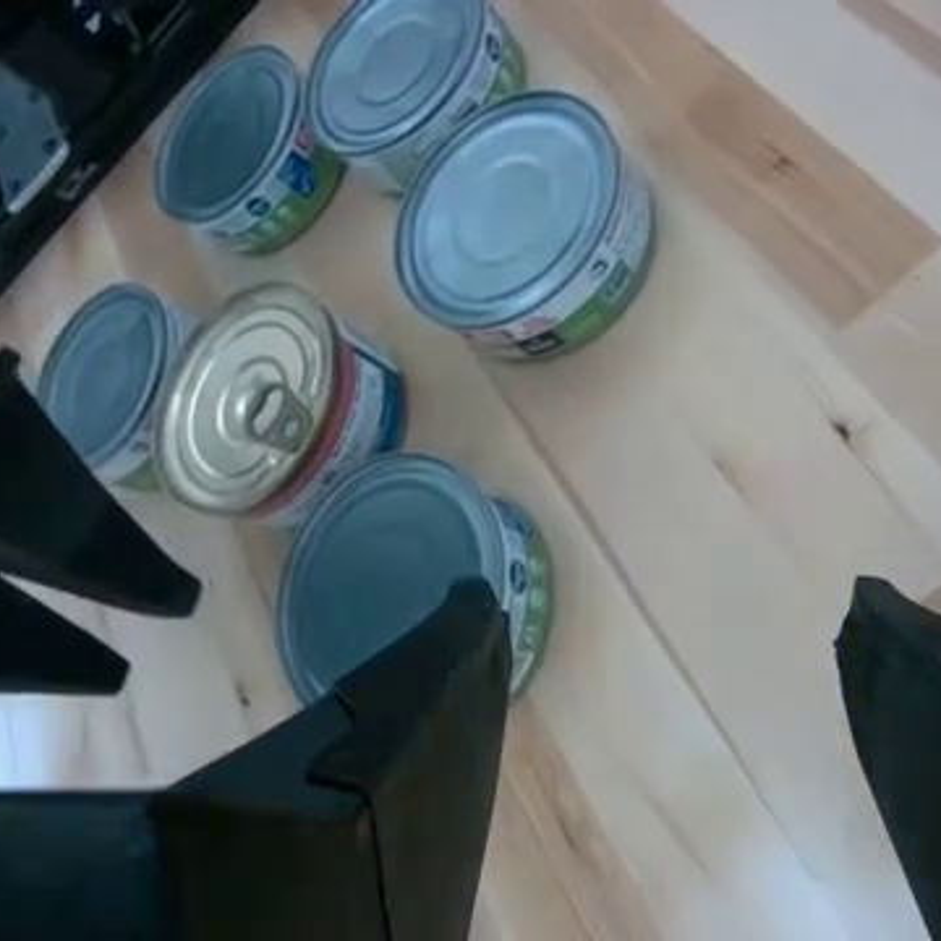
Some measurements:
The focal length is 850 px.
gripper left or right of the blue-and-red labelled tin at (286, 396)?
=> right
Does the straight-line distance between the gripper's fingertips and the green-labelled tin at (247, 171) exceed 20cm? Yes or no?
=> yes
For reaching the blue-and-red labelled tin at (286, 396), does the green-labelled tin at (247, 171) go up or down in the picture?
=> down
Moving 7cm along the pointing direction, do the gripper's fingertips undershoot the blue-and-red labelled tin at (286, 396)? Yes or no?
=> yes
